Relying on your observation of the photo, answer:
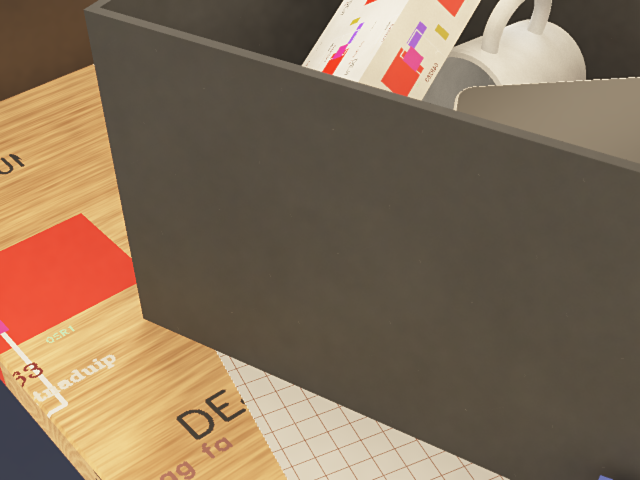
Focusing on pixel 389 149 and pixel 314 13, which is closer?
pixel 389 149

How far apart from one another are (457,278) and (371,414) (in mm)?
135

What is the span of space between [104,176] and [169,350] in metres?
0.20

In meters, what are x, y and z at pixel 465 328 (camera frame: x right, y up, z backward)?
(0.073, -0.044, -0.568)

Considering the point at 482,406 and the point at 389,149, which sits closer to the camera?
the point at 389,149

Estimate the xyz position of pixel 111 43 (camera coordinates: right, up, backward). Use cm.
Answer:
(-10.9, 10.3, -59.5)

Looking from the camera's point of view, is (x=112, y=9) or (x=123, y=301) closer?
(x=112, y=9)

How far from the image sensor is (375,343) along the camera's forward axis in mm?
614

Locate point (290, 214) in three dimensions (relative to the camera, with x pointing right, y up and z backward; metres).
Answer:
(-0.015, 0.013, -0.593)

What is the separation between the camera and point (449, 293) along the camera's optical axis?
56.0cm

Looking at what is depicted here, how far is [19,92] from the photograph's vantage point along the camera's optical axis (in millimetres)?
956

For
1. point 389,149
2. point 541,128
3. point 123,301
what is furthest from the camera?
point 123,301

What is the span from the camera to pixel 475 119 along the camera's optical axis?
49.5 centimetres

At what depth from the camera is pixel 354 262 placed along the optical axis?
1.923 feet

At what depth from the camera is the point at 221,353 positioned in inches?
27.63

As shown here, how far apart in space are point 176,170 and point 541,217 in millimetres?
218

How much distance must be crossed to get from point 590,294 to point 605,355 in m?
0.04

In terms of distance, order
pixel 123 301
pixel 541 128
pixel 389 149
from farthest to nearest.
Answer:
pixel 123 301 → pixel 541 128 → pixel 389 149

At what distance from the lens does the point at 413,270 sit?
565 mm

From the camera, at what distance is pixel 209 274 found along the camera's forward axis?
0.66 meters

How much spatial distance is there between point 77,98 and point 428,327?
47.5cm

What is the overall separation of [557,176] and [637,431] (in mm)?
142

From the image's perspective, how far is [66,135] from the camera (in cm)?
90.3
